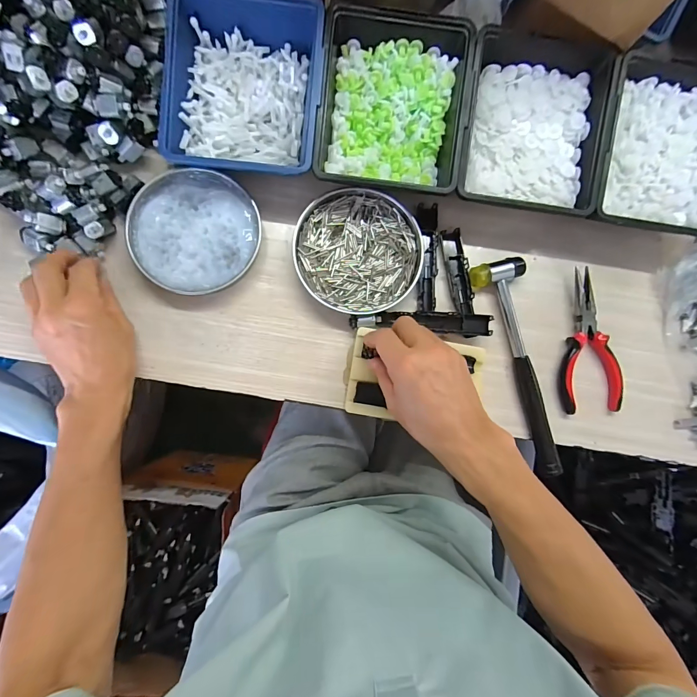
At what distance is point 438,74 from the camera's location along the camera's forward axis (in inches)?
14.35

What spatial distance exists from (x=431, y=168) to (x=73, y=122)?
368 mm

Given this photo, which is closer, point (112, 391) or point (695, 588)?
point (112, 391)

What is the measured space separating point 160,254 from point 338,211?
0.19 metres

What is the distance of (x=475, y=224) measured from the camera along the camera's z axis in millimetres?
438

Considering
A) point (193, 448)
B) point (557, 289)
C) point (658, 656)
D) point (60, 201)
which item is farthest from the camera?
point (193, 448)

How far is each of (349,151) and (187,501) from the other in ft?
2.00

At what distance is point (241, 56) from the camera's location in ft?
1.22

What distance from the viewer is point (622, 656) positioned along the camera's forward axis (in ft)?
0.85

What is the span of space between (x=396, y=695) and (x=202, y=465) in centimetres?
73.9

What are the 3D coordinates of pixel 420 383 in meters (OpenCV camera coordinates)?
(0.057, 0.027, 0.283)

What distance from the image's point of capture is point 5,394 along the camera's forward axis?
0.41m

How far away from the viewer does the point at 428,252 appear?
405 mm

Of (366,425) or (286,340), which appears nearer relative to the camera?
(286,340)

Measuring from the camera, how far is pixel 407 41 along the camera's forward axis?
0.36m

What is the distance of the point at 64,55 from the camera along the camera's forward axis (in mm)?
328

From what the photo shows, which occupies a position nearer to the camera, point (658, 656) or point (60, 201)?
point (658, 656)

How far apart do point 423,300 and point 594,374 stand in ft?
0.69

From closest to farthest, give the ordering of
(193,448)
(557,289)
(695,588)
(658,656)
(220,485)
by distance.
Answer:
(658,656) → (557,289) → (695,588) → (220,485) → (193,448)

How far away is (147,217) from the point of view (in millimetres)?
371

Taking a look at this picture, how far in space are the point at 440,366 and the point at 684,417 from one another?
1.091ft

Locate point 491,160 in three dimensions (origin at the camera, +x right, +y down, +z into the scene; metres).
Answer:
(0.153, -0.201, 0.383)

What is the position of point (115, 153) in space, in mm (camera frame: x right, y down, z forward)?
(-243, -204, 373)
